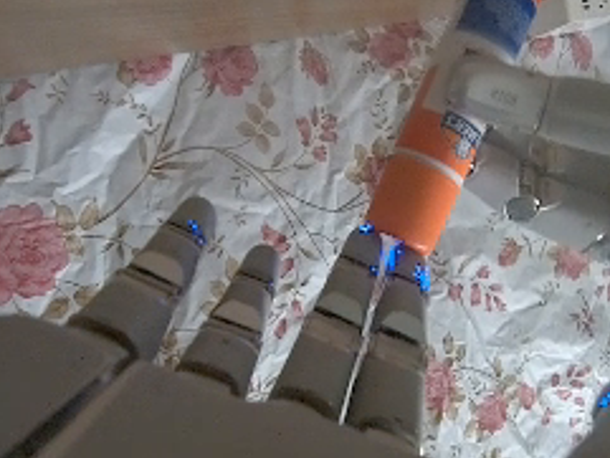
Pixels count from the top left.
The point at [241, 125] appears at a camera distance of 24.2 inches.
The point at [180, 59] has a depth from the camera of 23.7 inches.
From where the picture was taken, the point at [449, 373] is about 26.7 inches away.
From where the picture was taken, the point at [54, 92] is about 21.6 inches away.
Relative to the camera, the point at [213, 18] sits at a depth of 20.4 inches.
